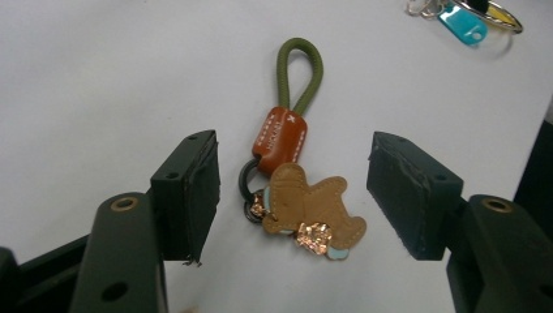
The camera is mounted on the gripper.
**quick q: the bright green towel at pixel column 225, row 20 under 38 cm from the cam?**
The camera can't see the bright green towel from here.

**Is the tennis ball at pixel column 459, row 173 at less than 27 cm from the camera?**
This photo doesn't show any tennis ball.

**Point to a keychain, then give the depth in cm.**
column 287, row 140, 15.6 cm

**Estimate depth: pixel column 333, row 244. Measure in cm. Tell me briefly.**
14.2 cm.

